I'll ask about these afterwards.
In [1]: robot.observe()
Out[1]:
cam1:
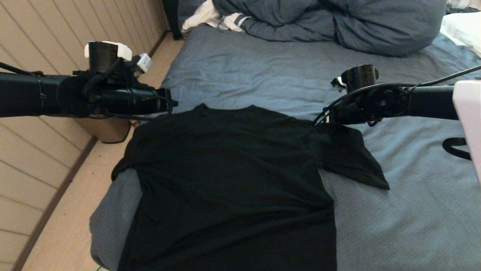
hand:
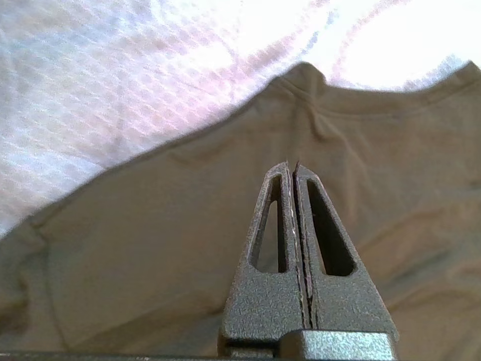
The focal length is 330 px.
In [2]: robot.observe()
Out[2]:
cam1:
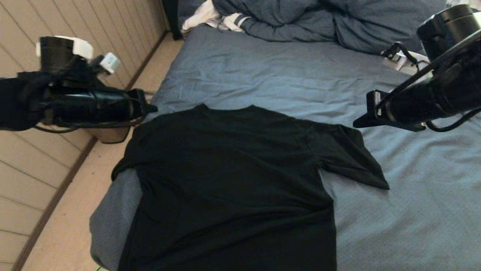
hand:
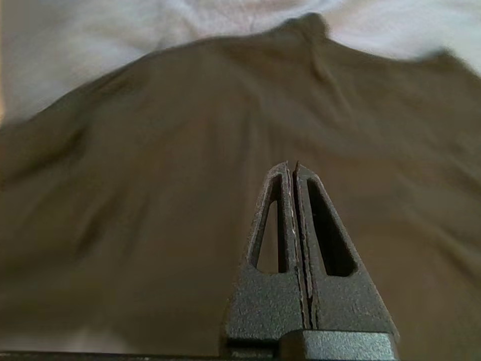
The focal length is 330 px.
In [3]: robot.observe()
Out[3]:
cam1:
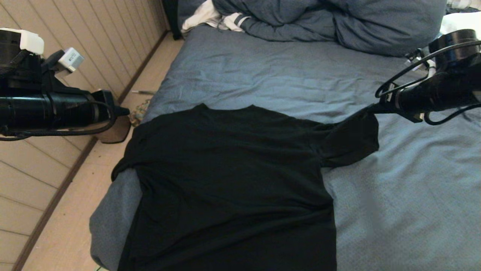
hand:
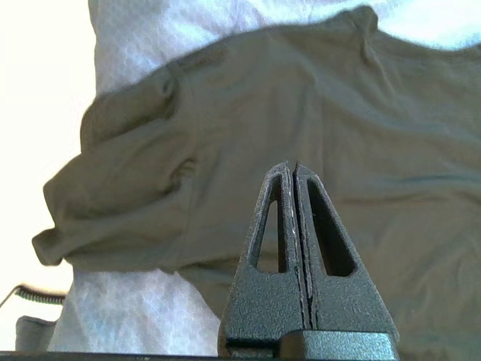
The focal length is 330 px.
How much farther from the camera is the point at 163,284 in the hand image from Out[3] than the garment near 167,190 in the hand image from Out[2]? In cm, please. 4.0 cm.
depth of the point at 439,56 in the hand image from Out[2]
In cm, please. 31.1 cm.
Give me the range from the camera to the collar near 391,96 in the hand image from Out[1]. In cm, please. 23.7 cm.
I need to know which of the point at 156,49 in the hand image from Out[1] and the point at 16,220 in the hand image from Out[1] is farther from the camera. The point at 156,49 in the hand image from Out[1].
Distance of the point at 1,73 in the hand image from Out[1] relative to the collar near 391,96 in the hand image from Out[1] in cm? 24.2 cm.
